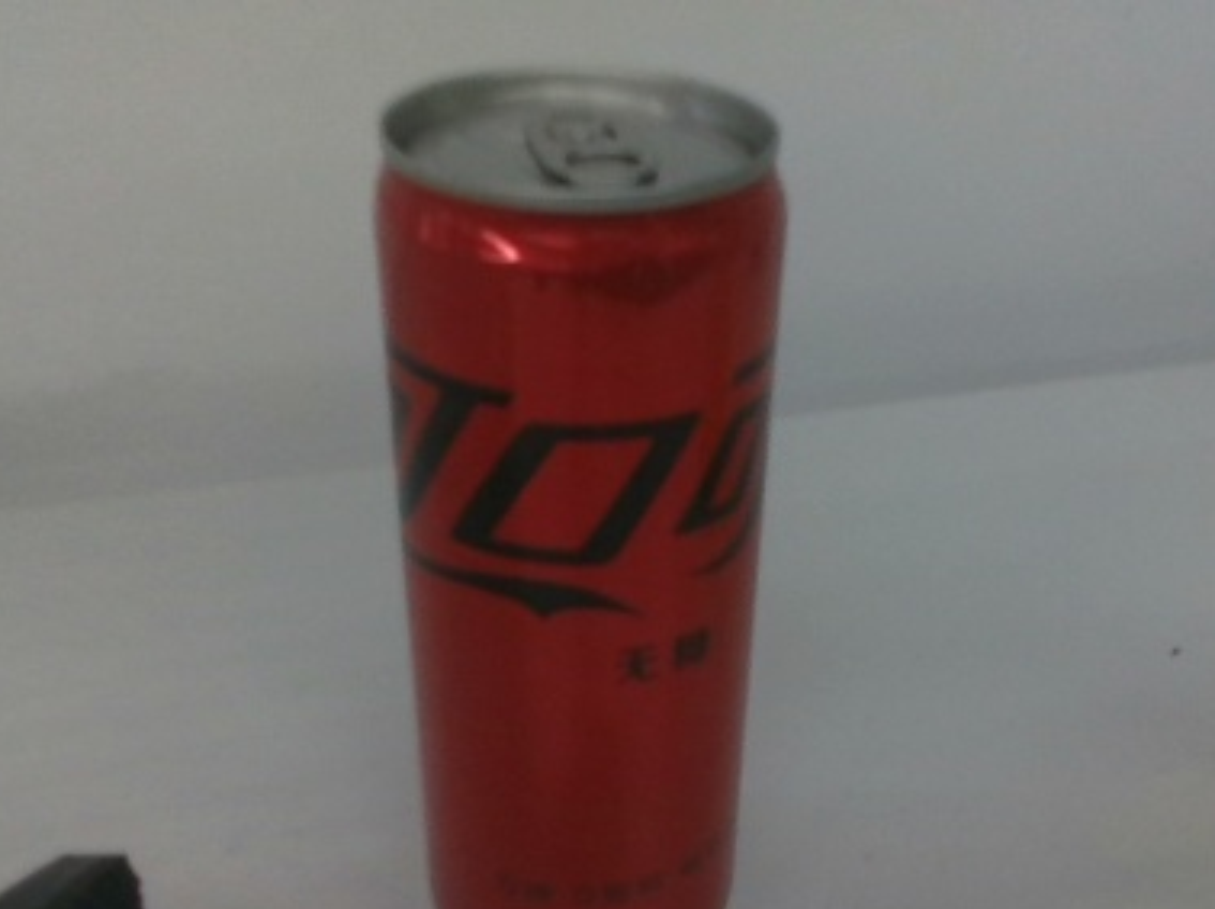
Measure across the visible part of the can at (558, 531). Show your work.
Physical span: about 5.3 cm
Endpoints: (403, 531), (760, 531)
Span in pixels = 760 - 403 = 357 px
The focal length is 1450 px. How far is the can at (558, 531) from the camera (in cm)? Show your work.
Depth = focal length * physical span / span in pixels = 1450 * 5.3 / 357 = 21.5 cm
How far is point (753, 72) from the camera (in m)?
0.44
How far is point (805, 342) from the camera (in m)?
0.50
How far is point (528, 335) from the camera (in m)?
0.18
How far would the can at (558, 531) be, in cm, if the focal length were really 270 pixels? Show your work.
Depth = focal length * physical span / span in pixels = 270 * 5.3 / 357 = 4.0 cm
